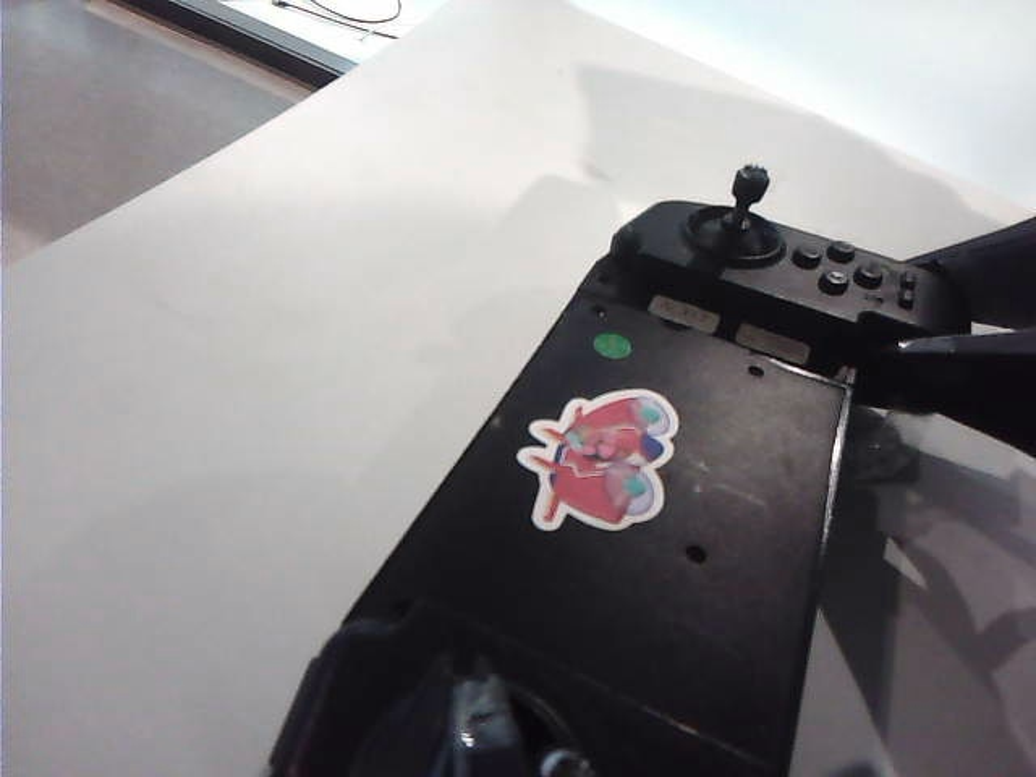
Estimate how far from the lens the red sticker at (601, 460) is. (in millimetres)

164 millimetres

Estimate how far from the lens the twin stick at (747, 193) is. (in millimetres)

210 millimetres

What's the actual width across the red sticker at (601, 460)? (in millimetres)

34 millimetres

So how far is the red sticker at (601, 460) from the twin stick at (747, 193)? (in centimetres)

9.7 centimetres

